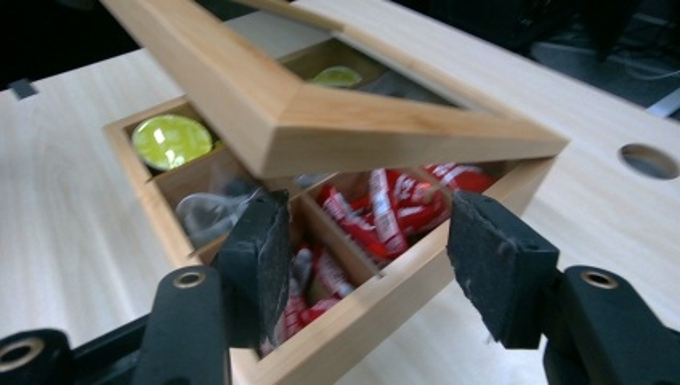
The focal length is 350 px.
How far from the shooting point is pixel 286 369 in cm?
14.5

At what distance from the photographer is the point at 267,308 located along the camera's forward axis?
0.071 m

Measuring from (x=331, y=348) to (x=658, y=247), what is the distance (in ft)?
0.896

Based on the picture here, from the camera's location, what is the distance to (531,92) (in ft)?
1.345

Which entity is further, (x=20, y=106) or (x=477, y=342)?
(x=20, y=106)

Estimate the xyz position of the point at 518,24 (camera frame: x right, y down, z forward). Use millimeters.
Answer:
(830, -773, 1600)

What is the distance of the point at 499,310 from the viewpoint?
0.073 metres

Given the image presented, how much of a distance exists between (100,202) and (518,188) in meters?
0.334

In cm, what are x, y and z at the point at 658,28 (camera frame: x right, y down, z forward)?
(161.0, -82.7, 175.4)

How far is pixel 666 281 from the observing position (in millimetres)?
249

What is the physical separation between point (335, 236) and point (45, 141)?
35.8cm

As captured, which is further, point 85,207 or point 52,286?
point 85,207

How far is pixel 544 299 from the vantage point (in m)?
0.067

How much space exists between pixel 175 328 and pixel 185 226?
0.576 ft

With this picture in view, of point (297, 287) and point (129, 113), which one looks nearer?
point (297, 287)

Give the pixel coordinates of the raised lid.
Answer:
(321, 121)

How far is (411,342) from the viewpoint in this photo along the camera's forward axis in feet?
0.733

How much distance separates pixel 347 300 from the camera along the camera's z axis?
0.164m
